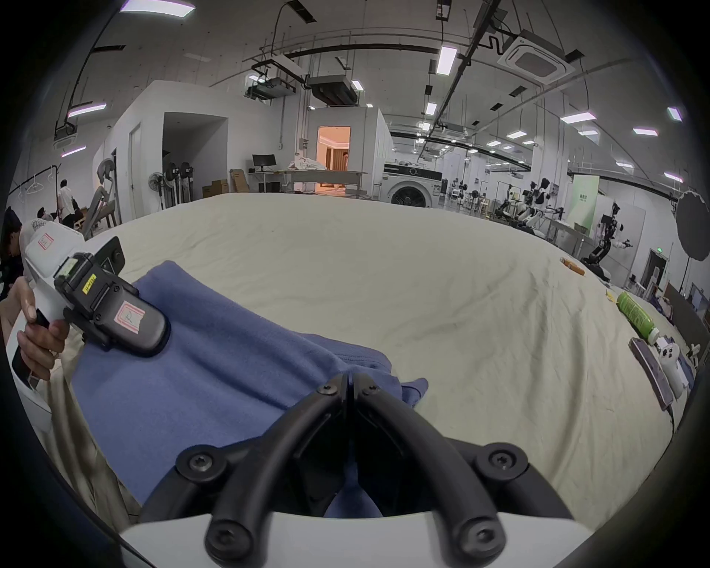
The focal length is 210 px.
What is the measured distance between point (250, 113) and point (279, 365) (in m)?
6.883

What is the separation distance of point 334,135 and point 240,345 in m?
7.694

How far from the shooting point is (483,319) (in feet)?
0.656

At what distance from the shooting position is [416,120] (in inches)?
251.84

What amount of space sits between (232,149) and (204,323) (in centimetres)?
609.1

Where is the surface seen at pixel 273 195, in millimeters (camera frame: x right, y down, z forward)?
(-431, -470, 986)

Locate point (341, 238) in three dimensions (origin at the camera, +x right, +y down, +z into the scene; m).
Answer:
(-0.027, -0.086, 0.387)

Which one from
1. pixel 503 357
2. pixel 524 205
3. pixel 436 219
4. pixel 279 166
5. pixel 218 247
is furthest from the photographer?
pixel 279 166

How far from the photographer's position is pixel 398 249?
35.4 cm

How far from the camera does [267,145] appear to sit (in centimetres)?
521.0

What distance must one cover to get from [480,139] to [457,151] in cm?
123.6

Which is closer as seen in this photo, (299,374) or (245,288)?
(299,374)

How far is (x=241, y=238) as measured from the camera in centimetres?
36.2

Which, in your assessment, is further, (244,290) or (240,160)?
(240,160)

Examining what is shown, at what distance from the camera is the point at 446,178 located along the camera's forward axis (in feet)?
22.843

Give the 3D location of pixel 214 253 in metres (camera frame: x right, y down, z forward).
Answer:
(-0.237, -0.053, 0.301)

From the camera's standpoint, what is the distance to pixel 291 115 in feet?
16.242

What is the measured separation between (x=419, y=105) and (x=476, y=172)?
11.252 ft

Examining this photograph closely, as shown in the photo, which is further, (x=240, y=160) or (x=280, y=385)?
(x=240, y=160)

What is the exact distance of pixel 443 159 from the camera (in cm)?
662.5

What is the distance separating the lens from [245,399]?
6.11 inches

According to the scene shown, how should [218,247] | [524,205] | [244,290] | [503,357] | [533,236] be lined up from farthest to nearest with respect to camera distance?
1. [524,205]
2. [533,236]
3. [218,247]
4. [244,290]
5. [503,357]

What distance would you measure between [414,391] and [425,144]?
881.0 cm
